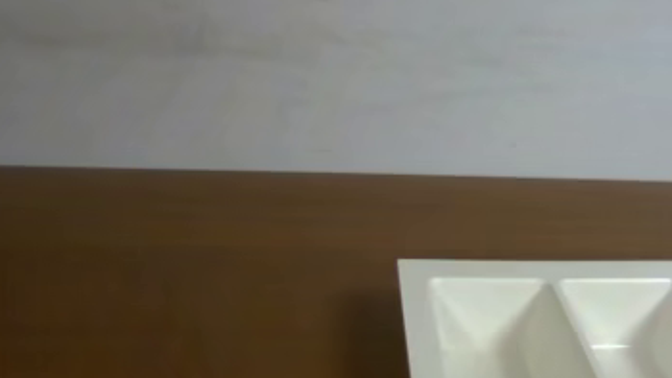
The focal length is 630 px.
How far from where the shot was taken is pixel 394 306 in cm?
41.5

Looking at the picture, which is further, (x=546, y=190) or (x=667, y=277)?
(x=546, y=190)

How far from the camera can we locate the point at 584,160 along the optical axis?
60.7 centimetres

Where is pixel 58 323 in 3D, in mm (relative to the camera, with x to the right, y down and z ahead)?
(-173, 85, 402)

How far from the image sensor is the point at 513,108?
0.591 meters

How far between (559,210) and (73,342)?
0.401 meters

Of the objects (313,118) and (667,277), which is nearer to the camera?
(667,277)

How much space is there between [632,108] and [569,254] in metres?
0.198

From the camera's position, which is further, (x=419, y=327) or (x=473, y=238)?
(x=473, y=238)

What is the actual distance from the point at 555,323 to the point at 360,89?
31.6 centimetres

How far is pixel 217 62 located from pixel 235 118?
52 millimetres

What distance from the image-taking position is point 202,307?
41.5 cm

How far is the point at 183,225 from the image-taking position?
0.520 m

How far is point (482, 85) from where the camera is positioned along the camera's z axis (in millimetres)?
584

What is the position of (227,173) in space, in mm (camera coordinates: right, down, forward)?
(-102, -13, 615)

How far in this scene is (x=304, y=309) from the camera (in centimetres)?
41.1

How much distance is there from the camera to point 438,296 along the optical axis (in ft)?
1.205

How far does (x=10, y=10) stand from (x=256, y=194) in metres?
0.261

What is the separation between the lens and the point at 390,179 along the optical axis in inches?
23.89

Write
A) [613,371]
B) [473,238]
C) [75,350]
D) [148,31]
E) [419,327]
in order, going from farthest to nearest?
1. [148,31]
2. [473,238]
3. [75,350]
4. [613,371]
5. [419,327]

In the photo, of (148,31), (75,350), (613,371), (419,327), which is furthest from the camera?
(148,31)

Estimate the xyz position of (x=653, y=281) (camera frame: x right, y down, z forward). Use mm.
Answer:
(194, 56, 360)

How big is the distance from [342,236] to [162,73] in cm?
23.3
